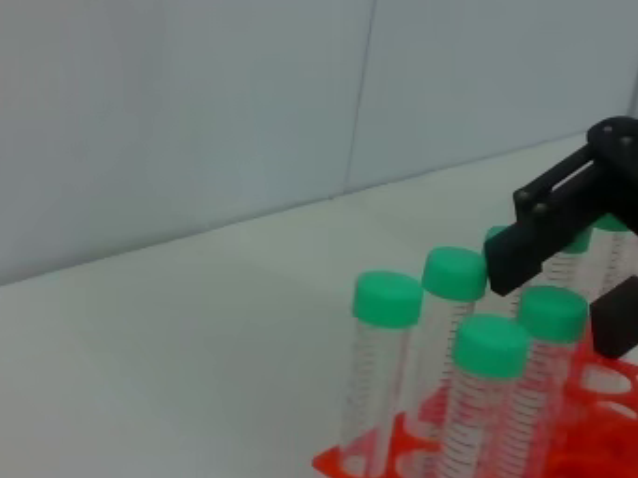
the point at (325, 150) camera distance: 72.2 centimeters
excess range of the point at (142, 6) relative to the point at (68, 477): 15.7 centimeters
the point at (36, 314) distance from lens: 52.9 centimeters
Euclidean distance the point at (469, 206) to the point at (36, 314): 33.7 centimeters
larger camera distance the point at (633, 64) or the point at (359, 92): the point at (633, 64)
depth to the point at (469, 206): 76.6 centimeters
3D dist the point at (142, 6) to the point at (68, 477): 25.8 centimeters
